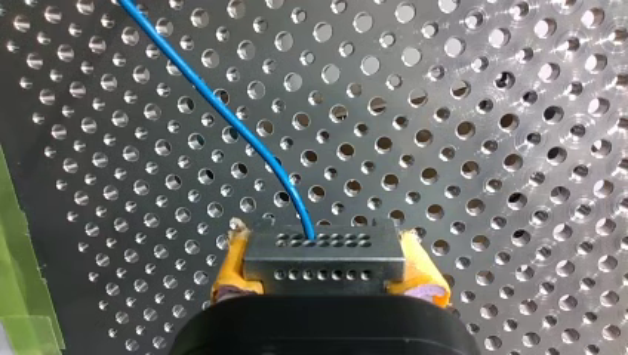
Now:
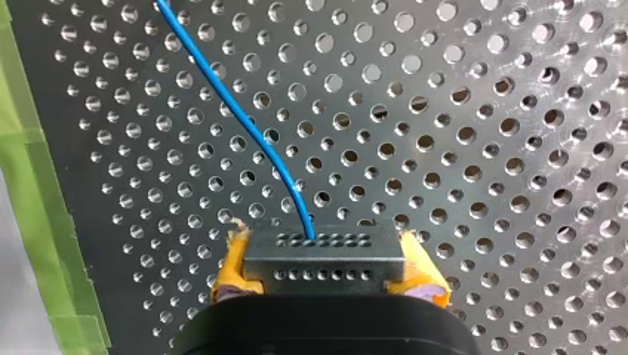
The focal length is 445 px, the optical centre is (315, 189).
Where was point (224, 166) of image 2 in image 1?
[182, 164]
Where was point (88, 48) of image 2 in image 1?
[41, 39]
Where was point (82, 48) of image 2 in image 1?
[35, 39]
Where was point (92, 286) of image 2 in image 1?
[46, 285]
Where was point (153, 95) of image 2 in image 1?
[109, 89]
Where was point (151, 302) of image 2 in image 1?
[107, 302]
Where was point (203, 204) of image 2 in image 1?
[160, 203]
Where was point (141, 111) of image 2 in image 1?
[97, 106]
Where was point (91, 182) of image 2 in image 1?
[44, 178]
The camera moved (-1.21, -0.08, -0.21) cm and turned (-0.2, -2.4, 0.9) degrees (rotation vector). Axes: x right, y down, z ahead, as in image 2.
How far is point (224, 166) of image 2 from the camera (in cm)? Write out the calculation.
Match in image 1: (182, 164)
Lens distortion: small
With the camera's turn undone = (182, 164) rotated by (0.2, 2.4, -0.9) degrees = (202, 165)
Parallax in x = 202 - 224 = -22 px
Pixels from centre = 202 - 315 = -113 px
Depth = (focal length * move right - pixels from centre * move ahead) / parallax = (445 * (-1.21) - (-113) * (-0.21)) / (-22) = (-538.45 - 23.73) / (-22) = -562.18 / (-22) = 25.6 cm
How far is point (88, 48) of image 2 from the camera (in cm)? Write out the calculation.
Match in image 1: (41, 39)
Lens distortion: small
With the camera's turn undone = (41, 39) rotated by (0.2, 2.4, -0.9) degrees = (64, 45)
Parallax in x = 64 - 88 = -24 px
Pixels from centre = 64 - 315 = -251 px
Depth = (focal length * move right - pixels from centre * move ahead) / parallax = (445 * (-1.21) - (-251) * (-0.21)) / (-24) = (-538.45 - 52.71) / (-24) = -591.16 / (-24) = 24.6 cm
